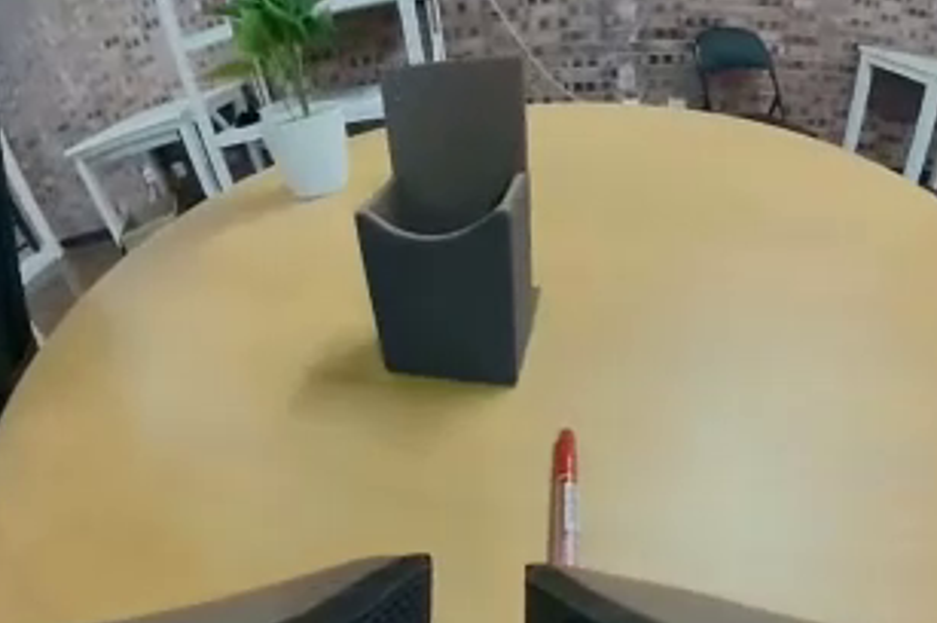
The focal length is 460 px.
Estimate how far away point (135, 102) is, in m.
2.070
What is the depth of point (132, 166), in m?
2.262
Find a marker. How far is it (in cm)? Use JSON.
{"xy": [563, 490], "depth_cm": 19.8}
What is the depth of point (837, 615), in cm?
13.6
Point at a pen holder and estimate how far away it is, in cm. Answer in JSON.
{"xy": [456, 270], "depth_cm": 22.6}
